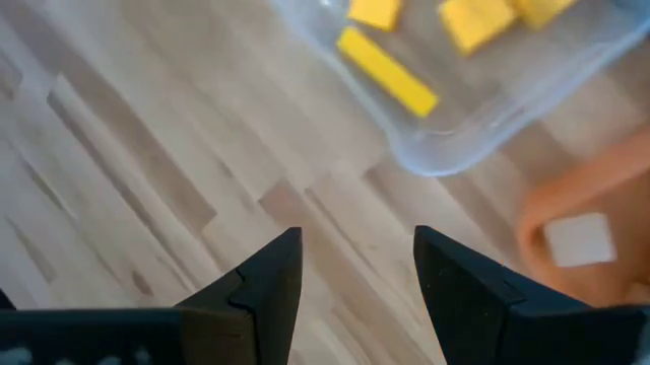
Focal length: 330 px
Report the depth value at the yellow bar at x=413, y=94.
8.2 in
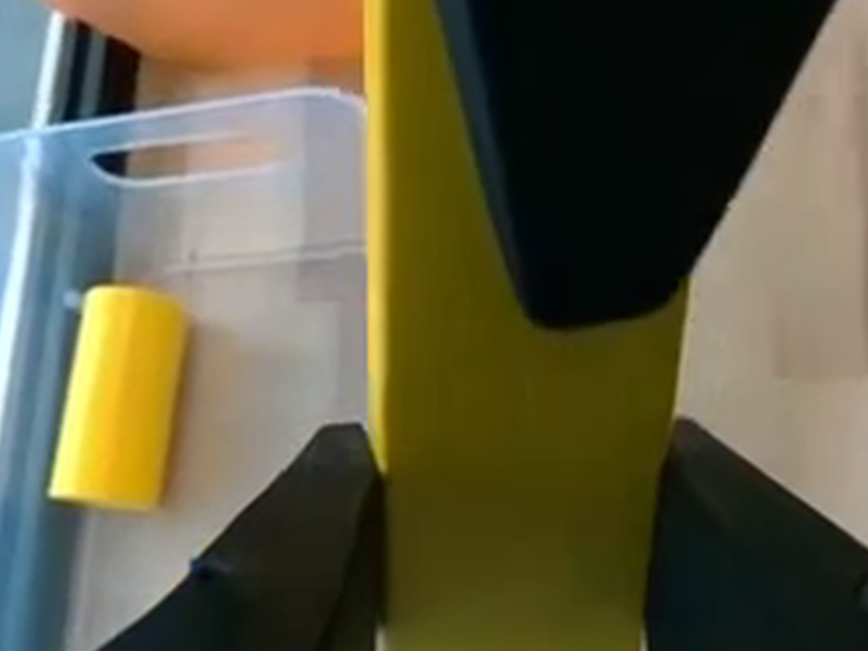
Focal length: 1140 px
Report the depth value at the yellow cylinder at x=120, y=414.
12.7 in
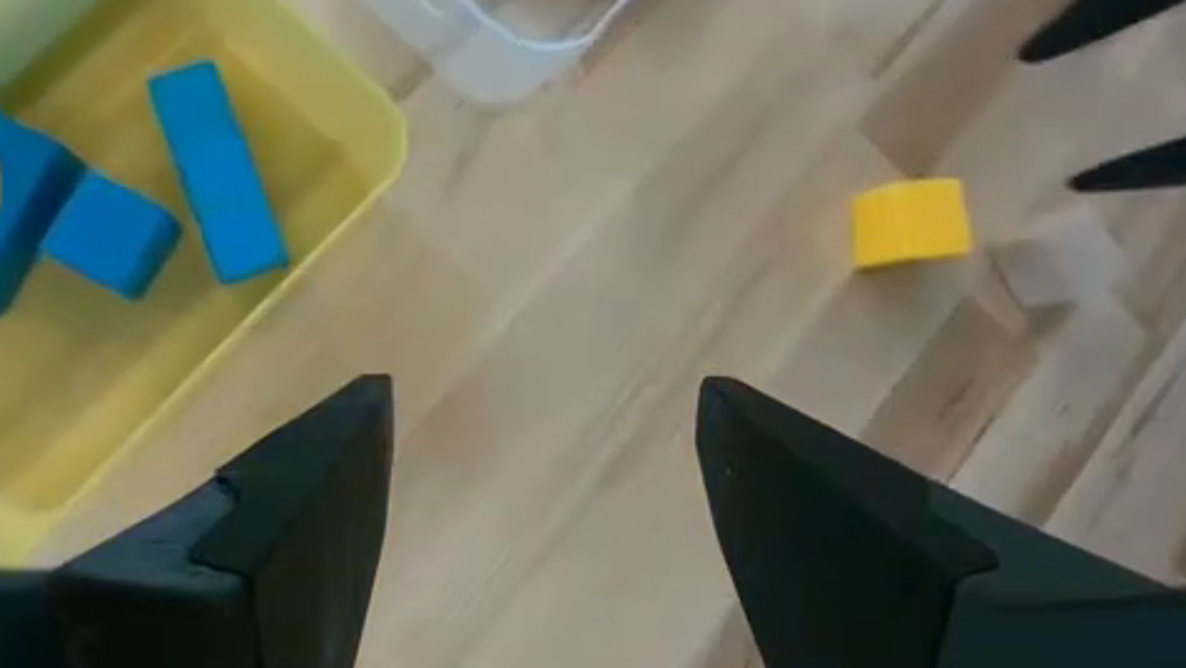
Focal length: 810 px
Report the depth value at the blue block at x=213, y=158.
10.8 in
